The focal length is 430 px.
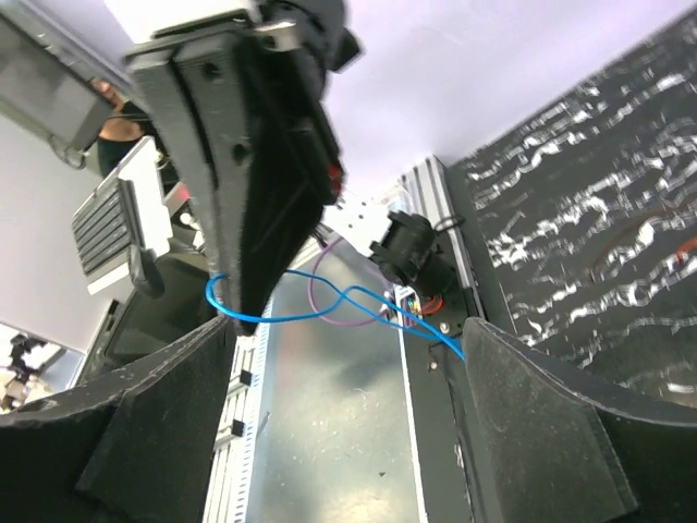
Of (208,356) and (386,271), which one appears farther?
(386,271)

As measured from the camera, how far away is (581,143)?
0.610 metres

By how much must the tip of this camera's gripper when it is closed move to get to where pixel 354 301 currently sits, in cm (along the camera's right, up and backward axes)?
(0.5, -4.4, -62.3)

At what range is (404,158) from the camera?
33.62 inches

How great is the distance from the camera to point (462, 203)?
71.8cm

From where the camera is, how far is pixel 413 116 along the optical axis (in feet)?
2.573

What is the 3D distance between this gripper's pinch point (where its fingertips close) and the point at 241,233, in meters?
0.067

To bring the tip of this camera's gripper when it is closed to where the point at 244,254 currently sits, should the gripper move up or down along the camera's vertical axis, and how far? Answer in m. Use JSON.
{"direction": "up", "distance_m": 0.025}

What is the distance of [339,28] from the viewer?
24.4cm

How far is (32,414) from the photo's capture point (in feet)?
0.210

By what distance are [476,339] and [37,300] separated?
247.1 cm

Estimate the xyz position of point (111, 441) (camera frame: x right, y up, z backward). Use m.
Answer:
(-0.041, -0.030, -0.071)

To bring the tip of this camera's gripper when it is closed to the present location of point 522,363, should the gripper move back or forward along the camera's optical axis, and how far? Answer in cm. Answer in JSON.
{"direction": "back", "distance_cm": 5.3}

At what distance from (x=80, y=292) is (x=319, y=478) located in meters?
2.087

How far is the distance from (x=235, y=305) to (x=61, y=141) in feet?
2.681

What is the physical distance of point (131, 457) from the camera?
0.078 meters

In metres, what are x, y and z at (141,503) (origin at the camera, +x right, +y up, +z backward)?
(-0.041, -0.046, -0.081)

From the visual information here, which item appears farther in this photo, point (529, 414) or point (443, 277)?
point (443, 277)

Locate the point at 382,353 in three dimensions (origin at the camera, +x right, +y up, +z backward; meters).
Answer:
(0.047, -0.135, -0.662)

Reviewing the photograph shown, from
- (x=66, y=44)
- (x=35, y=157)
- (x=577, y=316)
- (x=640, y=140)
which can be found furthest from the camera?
(x=35, y=157)

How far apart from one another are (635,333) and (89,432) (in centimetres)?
49.7

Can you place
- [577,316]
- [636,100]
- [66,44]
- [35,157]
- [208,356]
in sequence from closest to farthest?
[208,356], [577,316], [636,100], [66,44], [35,157]

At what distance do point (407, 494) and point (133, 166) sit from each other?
70.2 cm

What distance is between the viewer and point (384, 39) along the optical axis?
685 millimetres

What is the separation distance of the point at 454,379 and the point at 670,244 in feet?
0.940

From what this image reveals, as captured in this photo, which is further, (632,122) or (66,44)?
(66,44)

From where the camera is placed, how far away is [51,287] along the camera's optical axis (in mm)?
2104
